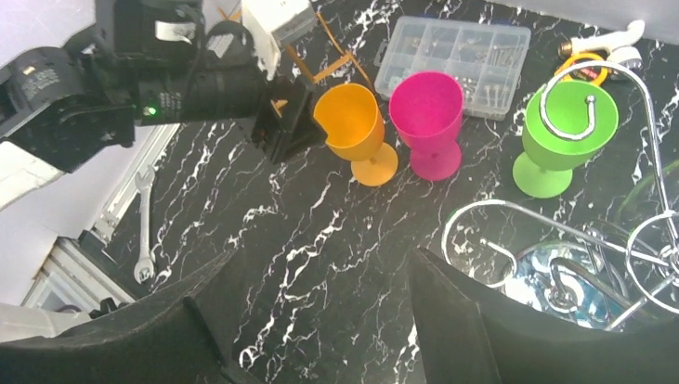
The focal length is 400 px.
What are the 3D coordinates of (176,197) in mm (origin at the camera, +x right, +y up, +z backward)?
(-303, -10, -738)

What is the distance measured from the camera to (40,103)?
0.886ft

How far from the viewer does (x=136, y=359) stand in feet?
0.250

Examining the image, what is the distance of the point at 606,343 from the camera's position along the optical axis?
0.183ft

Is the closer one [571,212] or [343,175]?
[571,212]

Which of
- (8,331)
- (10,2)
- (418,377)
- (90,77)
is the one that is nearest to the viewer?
(90,77)

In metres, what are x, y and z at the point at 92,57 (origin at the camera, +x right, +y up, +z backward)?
(-0.196, 0.107, -0.316)

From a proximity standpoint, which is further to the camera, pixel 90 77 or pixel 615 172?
pixel 615 172

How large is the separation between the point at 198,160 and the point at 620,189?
669 millimetres

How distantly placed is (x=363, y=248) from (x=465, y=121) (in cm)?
24.8

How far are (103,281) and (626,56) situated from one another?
914 mm

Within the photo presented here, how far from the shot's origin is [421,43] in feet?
2.071

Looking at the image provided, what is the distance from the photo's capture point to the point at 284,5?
1.085 feet

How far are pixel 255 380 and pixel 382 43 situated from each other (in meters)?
0.588

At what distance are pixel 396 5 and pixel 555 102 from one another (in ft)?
1.291

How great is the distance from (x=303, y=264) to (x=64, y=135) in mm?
398

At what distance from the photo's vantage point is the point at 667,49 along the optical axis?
0.564m

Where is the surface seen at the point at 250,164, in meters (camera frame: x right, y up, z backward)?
(-0.157, 0.048, -0.710)

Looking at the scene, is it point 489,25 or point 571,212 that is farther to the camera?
point 489,25

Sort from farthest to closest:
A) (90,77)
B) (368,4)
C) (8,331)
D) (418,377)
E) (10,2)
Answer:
(368,4), (10,2), (418,377), (8,331), (90,77)

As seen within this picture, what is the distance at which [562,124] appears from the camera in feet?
1.404

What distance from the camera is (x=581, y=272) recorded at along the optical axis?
19.35 inches

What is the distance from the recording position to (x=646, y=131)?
0.540m
